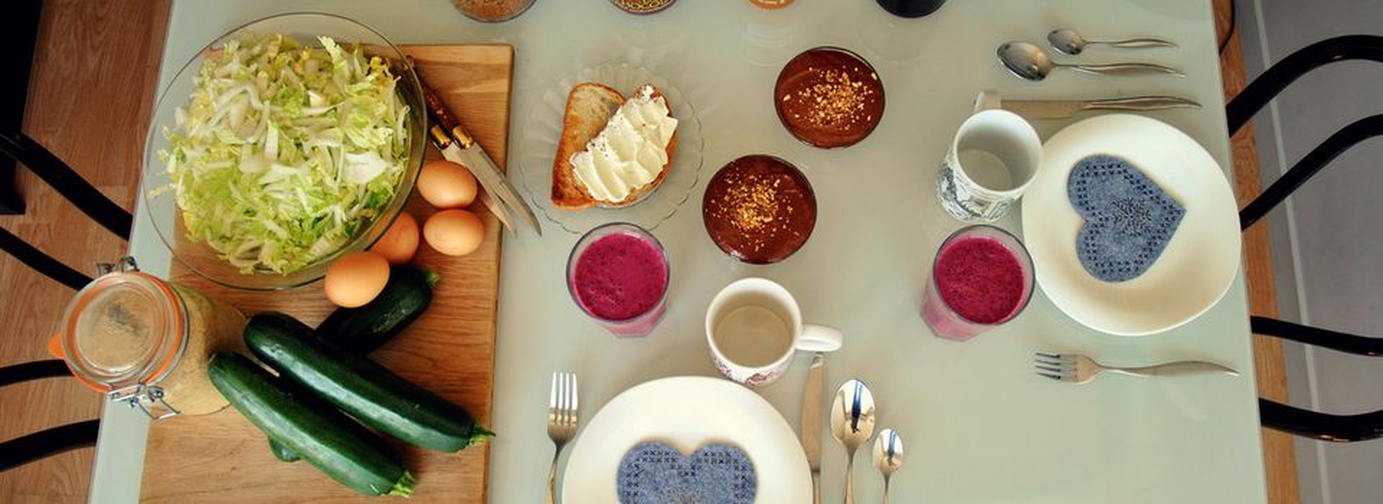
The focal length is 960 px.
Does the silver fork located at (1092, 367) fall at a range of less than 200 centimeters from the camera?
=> Yes.
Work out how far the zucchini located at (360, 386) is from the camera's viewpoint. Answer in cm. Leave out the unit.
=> 83.8
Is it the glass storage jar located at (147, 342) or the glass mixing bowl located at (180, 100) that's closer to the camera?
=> glass storage jar
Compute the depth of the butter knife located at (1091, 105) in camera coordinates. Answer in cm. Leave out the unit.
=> 95.6
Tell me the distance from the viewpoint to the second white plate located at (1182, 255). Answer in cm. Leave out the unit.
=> 92.1
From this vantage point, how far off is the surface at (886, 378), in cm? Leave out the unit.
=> 91.7
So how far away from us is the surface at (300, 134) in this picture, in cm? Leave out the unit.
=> 88.4
